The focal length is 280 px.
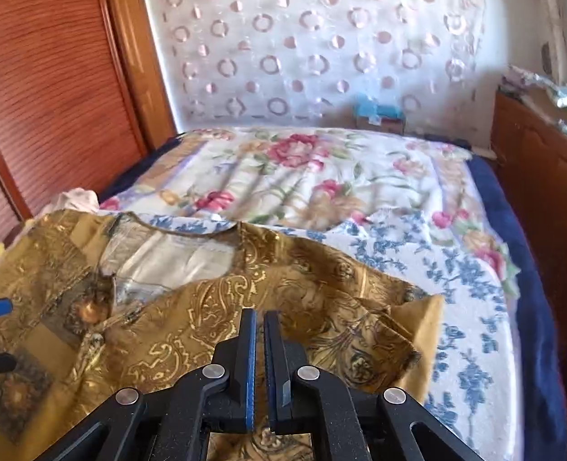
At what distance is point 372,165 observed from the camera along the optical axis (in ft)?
3.11

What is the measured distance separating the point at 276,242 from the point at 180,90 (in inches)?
84.55

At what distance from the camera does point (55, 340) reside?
19.5 centimetres

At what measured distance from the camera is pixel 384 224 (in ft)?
2.17

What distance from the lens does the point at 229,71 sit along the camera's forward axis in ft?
5.71

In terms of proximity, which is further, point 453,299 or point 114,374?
point 453,299

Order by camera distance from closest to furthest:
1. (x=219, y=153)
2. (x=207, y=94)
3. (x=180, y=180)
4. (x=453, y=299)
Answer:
(x=453, y=299) → (x=180, y=180) → (x=219, y=153) → (x=207, y=94)

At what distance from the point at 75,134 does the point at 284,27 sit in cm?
141.3

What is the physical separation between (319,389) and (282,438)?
10.1cm

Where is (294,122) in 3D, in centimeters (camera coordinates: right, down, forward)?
(8.8, -77.3, 189.5)

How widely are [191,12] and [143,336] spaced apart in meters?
2.15

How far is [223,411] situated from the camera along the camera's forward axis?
0.06 meters

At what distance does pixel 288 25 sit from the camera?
1442mm

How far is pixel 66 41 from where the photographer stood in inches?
24.60

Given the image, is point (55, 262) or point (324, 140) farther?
point (324, 140)

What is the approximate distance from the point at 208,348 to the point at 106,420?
0.489ft

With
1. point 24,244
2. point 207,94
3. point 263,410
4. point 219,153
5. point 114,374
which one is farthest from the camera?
point 207,94

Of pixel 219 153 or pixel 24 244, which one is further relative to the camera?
pixel 219 153

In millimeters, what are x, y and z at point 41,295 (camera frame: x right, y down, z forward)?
(-294, 77, 237)

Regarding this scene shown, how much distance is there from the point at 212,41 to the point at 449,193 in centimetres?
178.9

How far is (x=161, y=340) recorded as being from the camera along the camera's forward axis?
193mm

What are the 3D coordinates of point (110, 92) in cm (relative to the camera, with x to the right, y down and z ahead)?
(-73.1, -61.8, 92.7)

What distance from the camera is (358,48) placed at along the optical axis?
1.45 m
